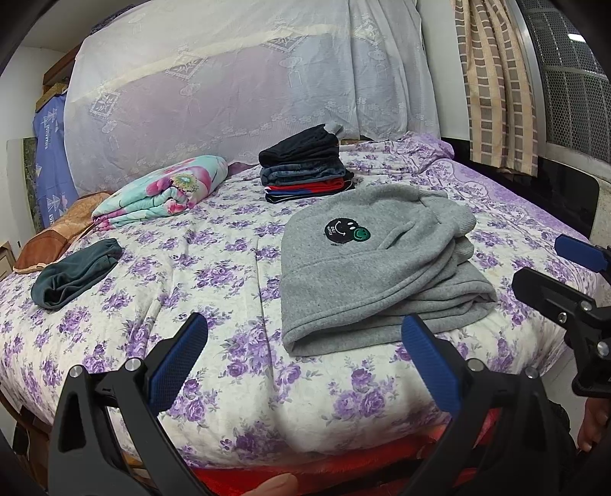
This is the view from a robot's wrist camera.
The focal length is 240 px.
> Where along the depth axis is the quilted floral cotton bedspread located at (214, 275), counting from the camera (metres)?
It's about 0.330 m away.
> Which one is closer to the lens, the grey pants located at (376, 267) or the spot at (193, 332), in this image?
The spot at (193, 332).
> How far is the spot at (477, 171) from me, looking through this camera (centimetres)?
Around 68.8 cm.
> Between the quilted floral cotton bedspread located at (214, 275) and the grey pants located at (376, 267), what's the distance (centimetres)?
I'd say 23.6 cm.
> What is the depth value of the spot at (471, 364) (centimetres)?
About 6.0 cm from the camera.
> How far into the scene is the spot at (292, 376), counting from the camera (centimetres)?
The spot at (292, 376) sits about 17.3 cm away.
